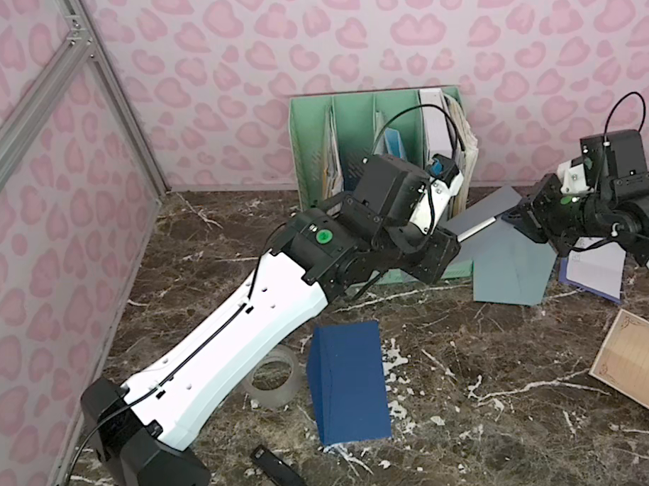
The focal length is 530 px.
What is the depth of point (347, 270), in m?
0.49
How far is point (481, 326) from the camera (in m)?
1.00
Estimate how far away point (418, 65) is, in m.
1.05
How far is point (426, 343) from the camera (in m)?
0.98
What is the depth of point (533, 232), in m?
0.72
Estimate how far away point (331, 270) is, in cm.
48.1
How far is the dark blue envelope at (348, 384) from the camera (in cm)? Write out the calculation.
Physical span: about 12.7 cm
Edges: (311, 389), (384, 379)
Span in the image = sqrt((384 - 311)^2 + (389 - 379)^2) = 74 px
Distance from the camera = focal length * physical span / span in the image = 530 * 12.7 / 74 = 91.0 cm
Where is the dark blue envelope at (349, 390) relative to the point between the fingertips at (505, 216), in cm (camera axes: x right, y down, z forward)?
-24.3, 29.9, 12.7
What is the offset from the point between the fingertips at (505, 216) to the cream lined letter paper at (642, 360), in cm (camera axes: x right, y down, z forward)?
28.3, 25.6, 16.1
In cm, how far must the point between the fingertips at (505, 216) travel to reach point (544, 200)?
10.4
